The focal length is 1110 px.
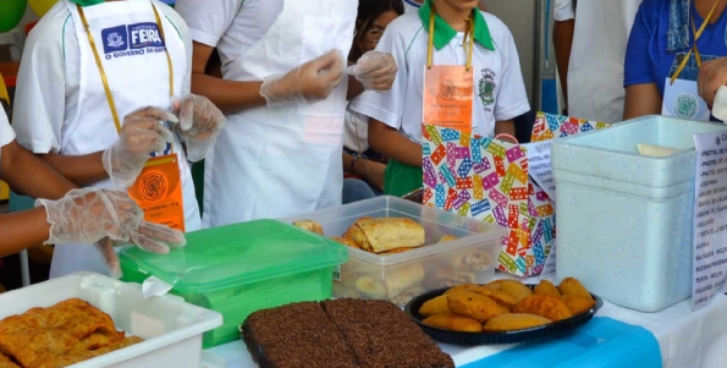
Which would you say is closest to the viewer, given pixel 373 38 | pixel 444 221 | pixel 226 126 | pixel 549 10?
pixel 444 221

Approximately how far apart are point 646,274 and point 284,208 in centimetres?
105

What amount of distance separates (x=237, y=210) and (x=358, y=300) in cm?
94

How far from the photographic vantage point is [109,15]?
2.32 metres

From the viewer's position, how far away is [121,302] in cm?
189

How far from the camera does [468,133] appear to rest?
2.37 meters

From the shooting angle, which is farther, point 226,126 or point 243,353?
point 226,126

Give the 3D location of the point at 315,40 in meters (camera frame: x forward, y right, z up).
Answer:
(2.74, -0.12, 0.35)

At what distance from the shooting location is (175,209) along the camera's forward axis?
7.01ft

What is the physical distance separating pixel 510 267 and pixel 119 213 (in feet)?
2.72

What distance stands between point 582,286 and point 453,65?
0.92m

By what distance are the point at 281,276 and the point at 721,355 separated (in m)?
0.91

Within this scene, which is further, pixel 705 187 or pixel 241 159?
pixel 241 159

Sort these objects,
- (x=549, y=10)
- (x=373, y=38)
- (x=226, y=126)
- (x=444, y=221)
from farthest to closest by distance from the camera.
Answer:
1. (x=549, y=10)
2. (x=373, y=38)
3. (x=226, y=126)
4. (x=444, y=221)

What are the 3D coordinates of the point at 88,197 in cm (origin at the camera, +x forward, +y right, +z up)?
(193, -47, -2)

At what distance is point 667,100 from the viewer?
8.40 ft

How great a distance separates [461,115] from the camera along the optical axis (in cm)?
278

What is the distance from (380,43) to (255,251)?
118 cm

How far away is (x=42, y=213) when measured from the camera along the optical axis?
192 cm

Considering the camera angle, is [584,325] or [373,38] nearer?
[584,325]

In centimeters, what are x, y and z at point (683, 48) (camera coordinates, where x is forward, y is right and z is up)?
(257, 75, 32)

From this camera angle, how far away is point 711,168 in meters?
2.04

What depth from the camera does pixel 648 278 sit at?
2.08 metres
